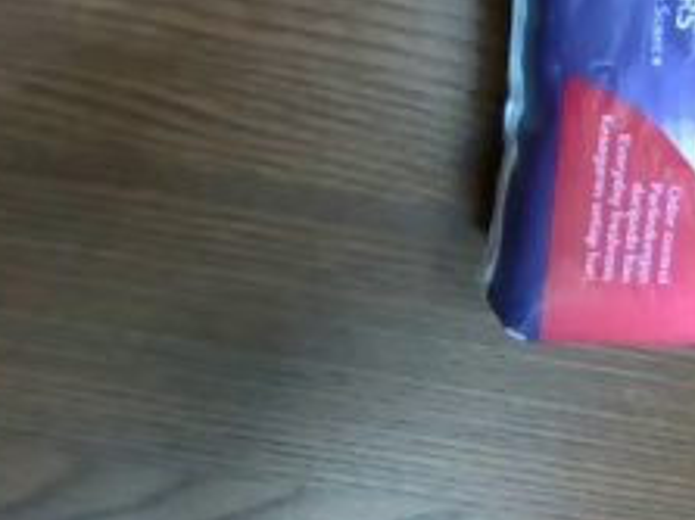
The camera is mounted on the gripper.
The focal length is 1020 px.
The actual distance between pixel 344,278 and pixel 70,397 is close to 8.7 cm.
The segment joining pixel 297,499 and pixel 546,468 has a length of 7.5 cm.
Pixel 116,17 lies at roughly 27.0 cm from the camera.
